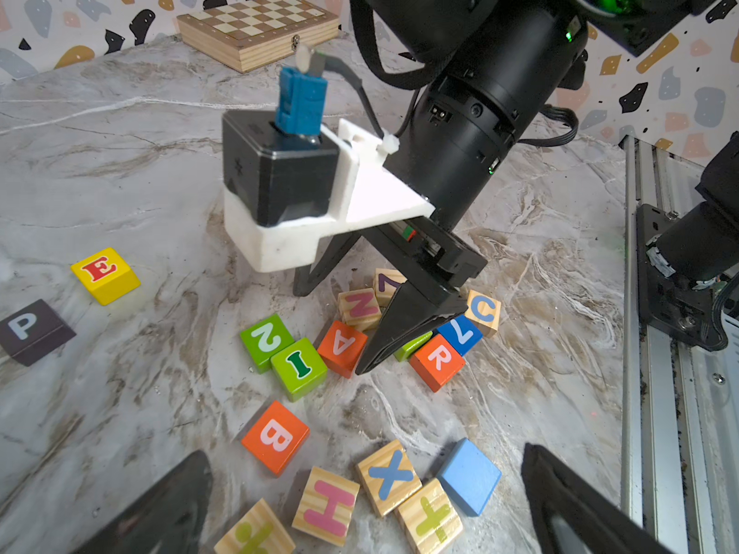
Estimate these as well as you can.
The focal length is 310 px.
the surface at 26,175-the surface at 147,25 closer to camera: surface at 26,175
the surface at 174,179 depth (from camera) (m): 0.32
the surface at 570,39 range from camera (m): 0.15
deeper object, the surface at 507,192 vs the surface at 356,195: surface at 507,192
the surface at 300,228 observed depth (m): 0.12
